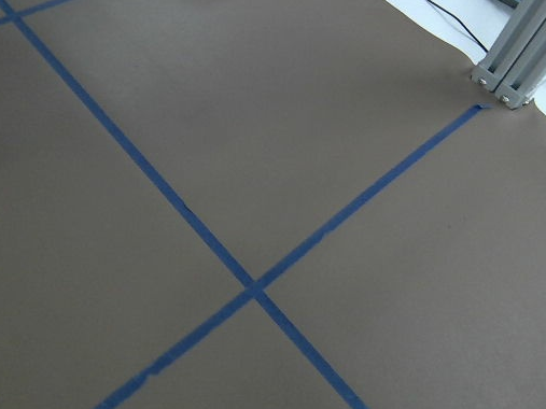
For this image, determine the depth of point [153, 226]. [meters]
0.429 meters.
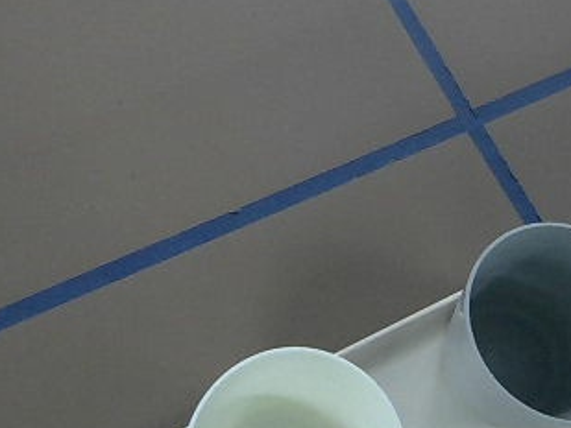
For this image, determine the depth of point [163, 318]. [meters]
0.403 meters.
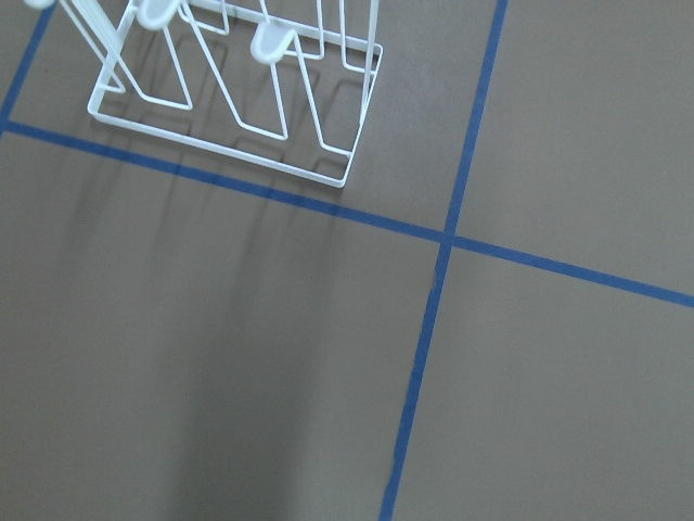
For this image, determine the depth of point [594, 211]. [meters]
0.436 meters.
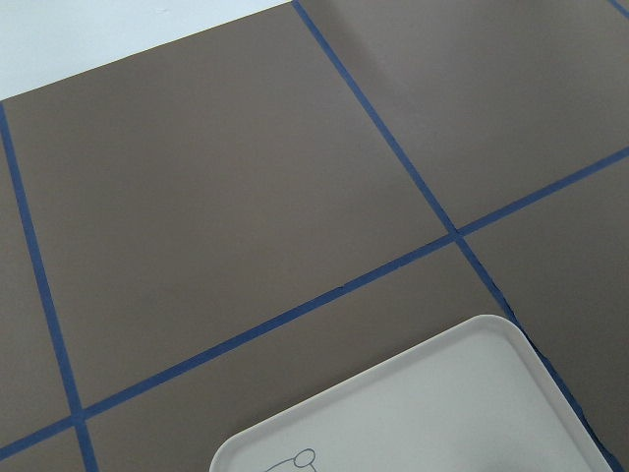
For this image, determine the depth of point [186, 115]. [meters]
0.547 meters.
